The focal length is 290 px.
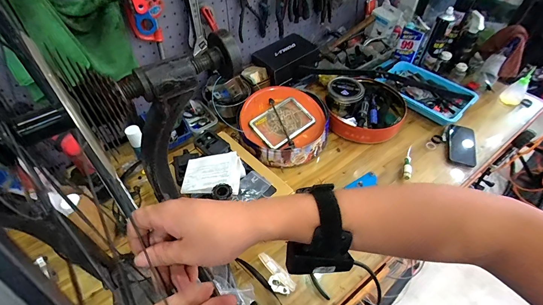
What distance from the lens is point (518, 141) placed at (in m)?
1.102

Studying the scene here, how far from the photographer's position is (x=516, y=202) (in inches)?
10.91

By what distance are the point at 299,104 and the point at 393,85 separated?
0.421 m

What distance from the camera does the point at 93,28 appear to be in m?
0.657

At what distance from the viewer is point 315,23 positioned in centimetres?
113.7

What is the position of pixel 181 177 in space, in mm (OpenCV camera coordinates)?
(-239, 66, 764)

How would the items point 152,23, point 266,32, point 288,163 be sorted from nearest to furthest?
point 152,23 → point 288,163 → point 266,32

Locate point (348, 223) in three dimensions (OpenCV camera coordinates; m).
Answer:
(0.072, 0.066, 0.267)

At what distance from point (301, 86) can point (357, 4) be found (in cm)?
43.0

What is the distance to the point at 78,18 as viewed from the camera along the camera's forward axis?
0.640m

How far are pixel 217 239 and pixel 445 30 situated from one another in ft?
3.849

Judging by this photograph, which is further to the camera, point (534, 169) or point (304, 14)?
point (534, 169)

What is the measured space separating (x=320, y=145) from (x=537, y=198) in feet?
5.897

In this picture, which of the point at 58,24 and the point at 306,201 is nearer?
the point at 306,201

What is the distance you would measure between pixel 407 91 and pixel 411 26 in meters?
0.250

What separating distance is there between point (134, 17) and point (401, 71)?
0.994 m

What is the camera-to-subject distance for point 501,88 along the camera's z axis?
3.930 ft

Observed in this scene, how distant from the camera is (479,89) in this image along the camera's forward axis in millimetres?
1176

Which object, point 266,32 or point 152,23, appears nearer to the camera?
point 152,23

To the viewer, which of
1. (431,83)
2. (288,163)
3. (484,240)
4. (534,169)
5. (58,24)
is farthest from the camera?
(534,169)

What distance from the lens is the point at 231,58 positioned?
335 millimetres

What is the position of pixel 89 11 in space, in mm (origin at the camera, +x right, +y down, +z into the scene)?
(-404, -313, 636)

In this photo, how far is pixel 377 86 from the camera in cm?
107.8
